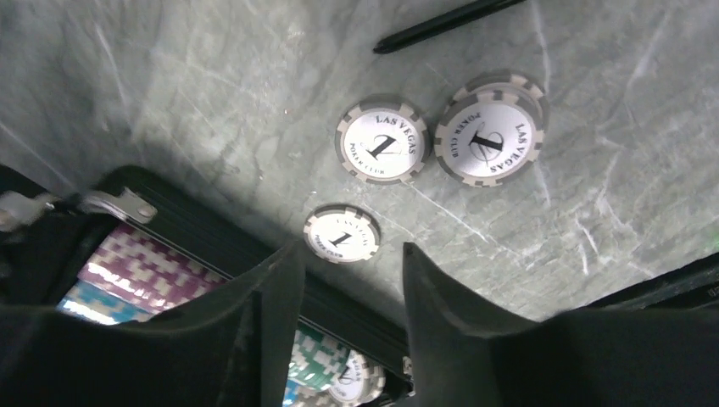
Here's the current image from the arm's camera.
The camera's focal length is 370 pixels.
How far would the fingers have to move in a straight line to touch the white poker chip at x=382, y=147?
1.7 in
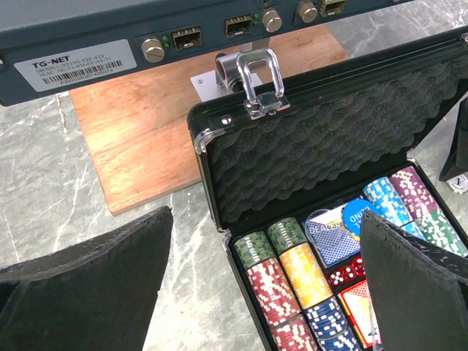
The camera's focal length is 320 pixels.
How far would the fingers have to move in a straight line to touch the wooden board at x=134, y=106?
15.7 in
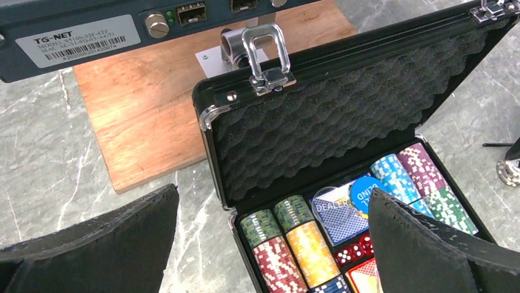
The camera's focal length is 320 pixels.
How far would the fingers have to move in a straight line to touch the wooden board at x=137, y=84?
15.6 in
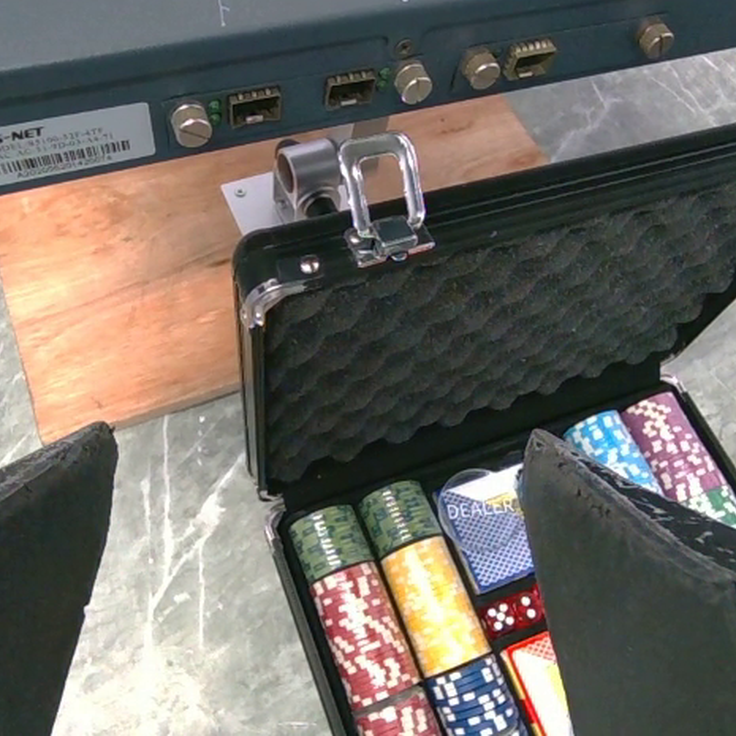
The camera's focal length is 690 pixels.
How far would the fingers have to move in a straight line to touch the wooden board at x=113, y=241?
15.8 in
